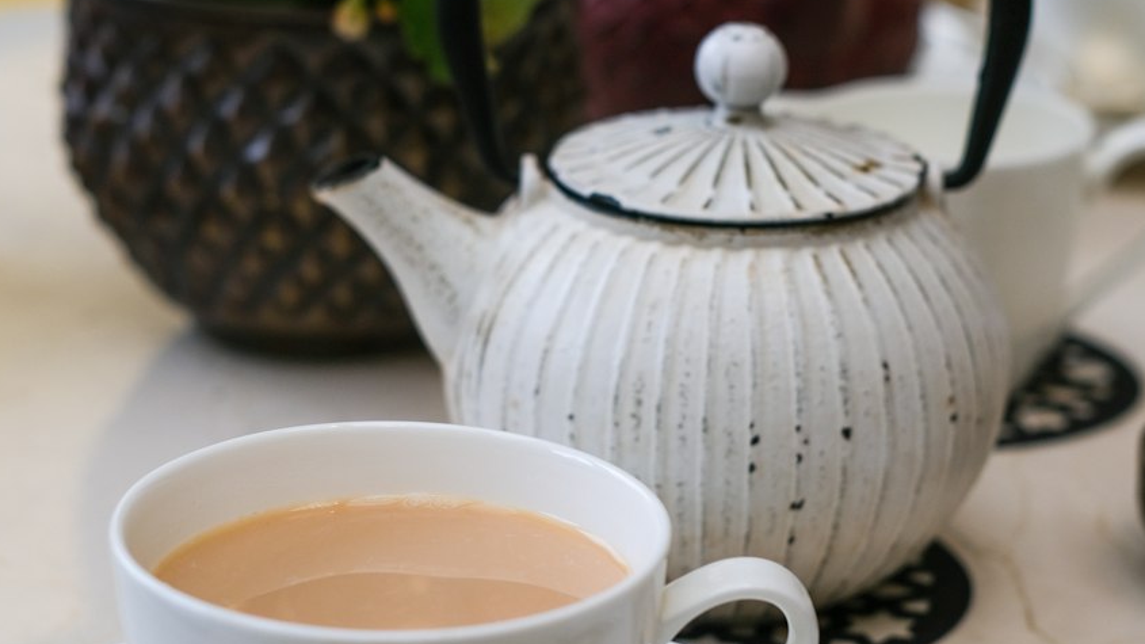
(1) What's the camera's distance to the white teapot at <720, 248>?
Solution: The camera's distance to the white teapot at <720, 248> comes out to 68.8cm.
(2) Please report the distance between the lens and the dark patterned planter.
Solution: The photo places the dark patterned planter at a depth of 82.5cm.
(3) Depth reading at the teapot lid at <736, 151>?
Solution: Measured from the camera, the teapot lid at <736, 151> is 70.2cm away.
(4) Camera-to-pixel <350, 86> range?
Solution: The distance between the lens and pixel <350, 86> is 82.2cm.
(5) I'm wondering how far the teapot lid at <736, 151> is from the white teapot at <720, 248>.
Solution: The real-world distance between the white teapot at <720, 248> and the teapot lid at <736, 151> is approximately 2.5cm.
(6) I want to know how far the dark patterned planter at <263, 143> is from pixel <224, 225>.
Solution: The dark patterned planter at <263, 143> and pixel <224, 225> sit about 2.4cm from each other.
